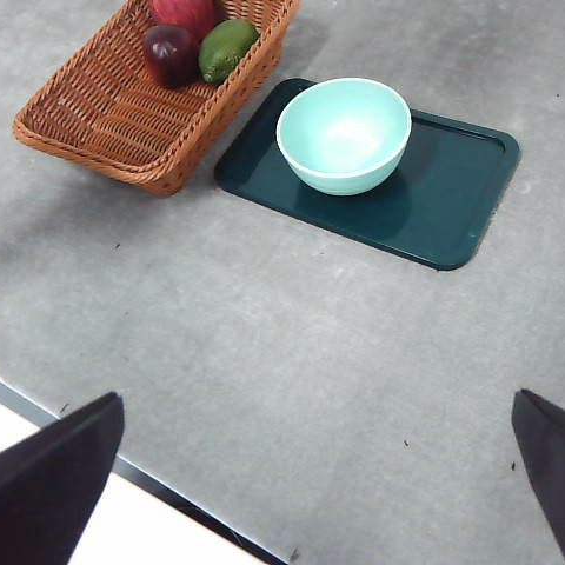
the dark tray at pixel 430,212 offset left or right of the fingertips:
right 10.1 cm
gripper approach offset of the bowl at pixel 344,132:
42.6 cm
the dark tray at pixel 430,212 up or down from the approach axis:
down
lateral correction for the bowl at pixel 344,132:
right
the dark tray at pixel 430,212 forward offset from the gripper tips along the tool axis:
36.3 cm
